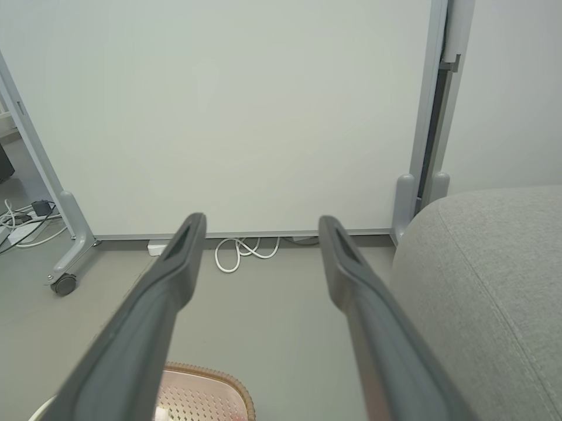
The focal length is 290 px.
(1) Q: distance between the point at (424,204) and the point at (542,73) in centimeters? Leave out the unit.
Solution: 35.7
(2) Camera-to-point at (444,167) range in centimeters? Leave out the unit.
Solution: 70.5
(3) Work out how far the point at (352,186) is from the camera's viewpoint. (in centimeters) Leave out the unit.
Solution: 74.4
(4) Estimate the real-world distance between the point at (436,314) and the point at (39,278). (in centimeters) Leave out the unit.
Solution: 108.8
